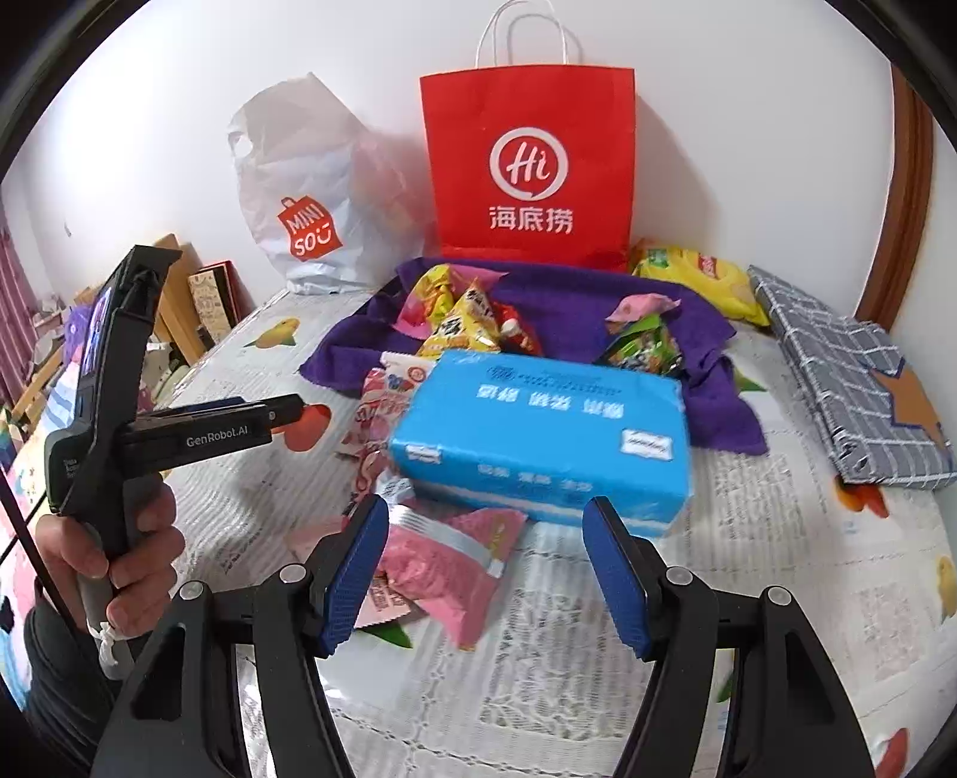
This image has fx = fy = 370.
### If the robot turns its camera a little to the right, does the yellow chip bag at (700, 282) move toward the middle of the view?
yes

### Under the rule 'ignore the blue tissue pack unless it is the farther of it and the yellow triangular packet at (464, 327) from the lens', is the blue tissue pack ignored?
yes

### Relative to the yellow triangular packet at (464, 327), does the pink packet at (443, 557) belong to the foreground or the background of the shot?
the foreground

